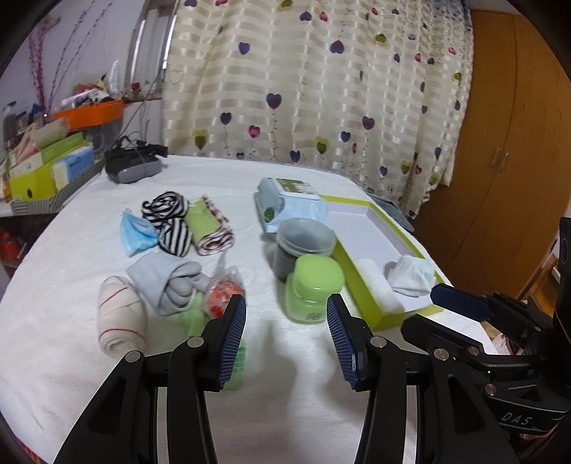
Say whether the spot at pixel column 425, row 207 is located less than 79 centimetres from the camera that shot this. no
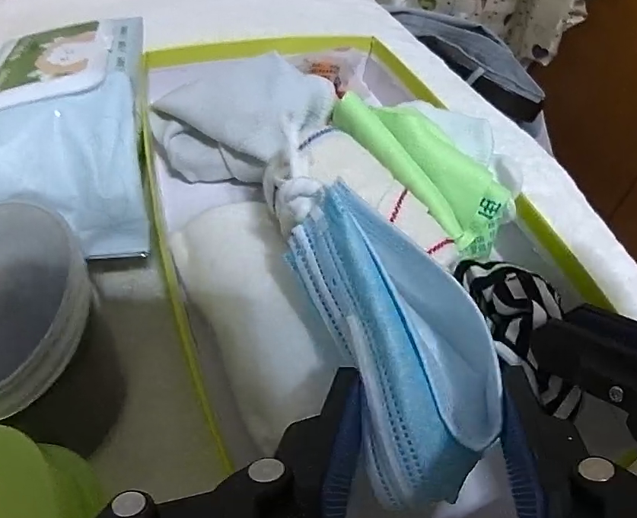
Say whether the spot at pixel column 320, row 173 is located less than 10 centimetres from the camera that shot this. no
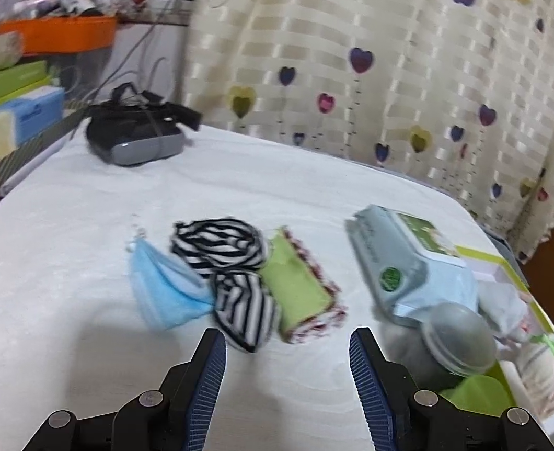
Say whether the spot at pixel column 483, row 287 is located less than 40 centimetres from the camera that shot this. yes
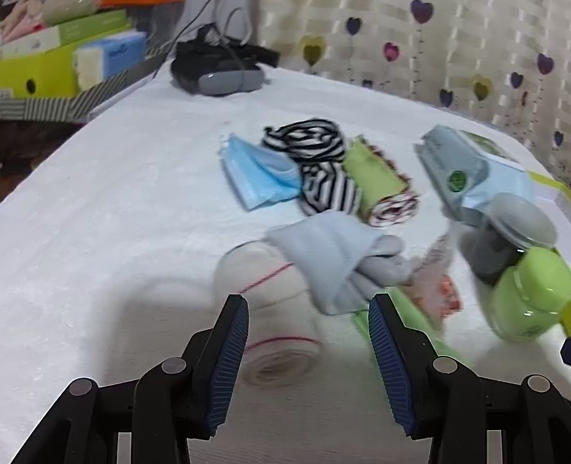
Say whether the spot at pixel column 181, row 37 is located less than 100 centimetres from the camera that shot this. yes
